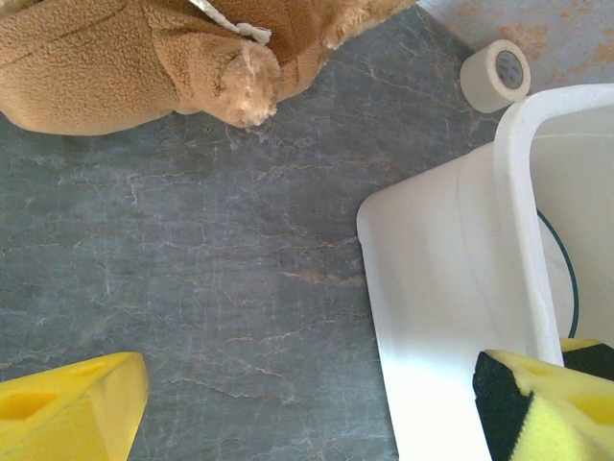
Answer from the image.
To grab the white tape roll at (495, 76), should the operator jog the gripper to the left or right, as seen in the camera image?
right
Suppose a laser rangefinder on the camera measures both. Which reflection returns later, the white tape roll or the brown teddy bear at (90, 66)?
the white tape roll
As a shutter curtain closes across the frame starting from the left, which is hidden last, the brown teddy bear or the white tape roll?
the white tape roll
